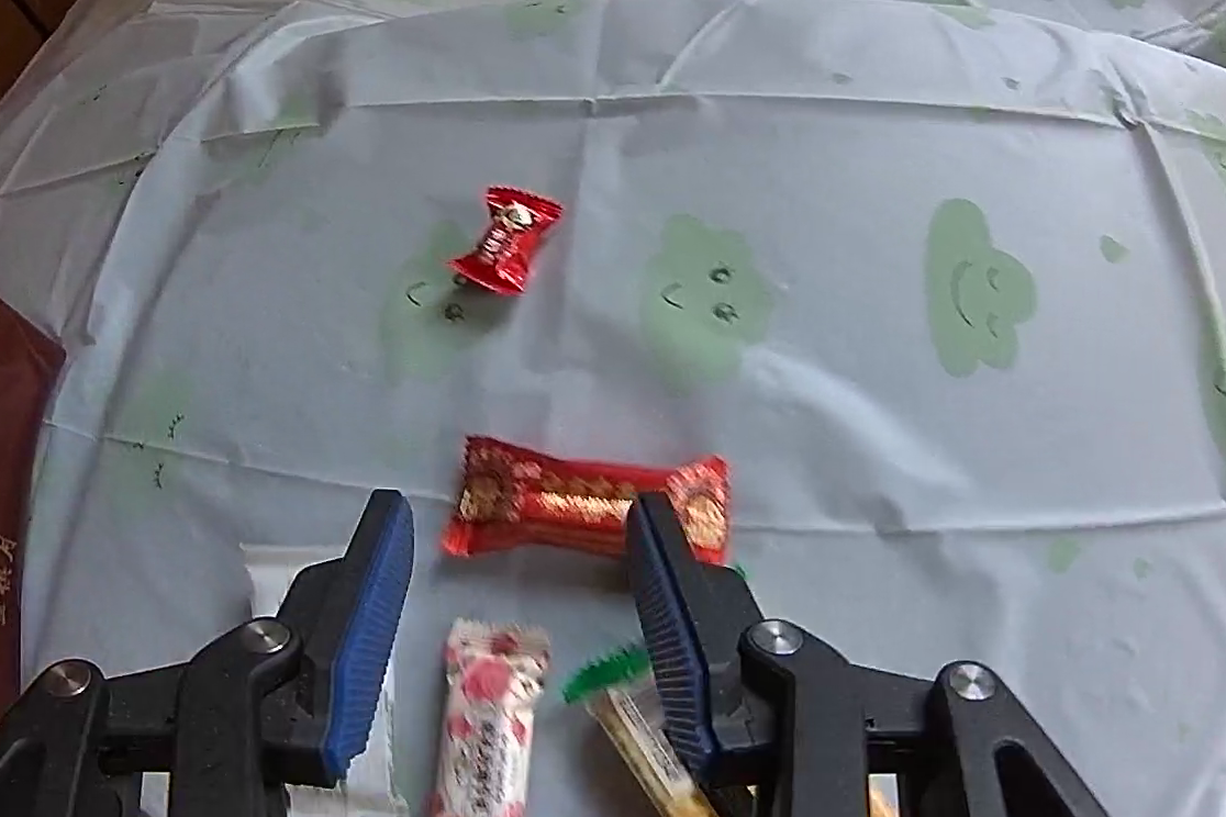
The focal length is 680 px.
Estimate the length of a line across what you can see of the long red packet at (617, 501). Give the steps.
Physical span ≈ 8.0 cm
Edges: (456, 496), (731, 505)
Apparent span = √((731 − 456)² + (505 − 496)²) = 275 px
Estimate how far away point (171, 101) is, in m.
0.374
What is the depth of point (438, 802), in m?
0.148
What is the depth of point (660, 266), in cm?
22.6
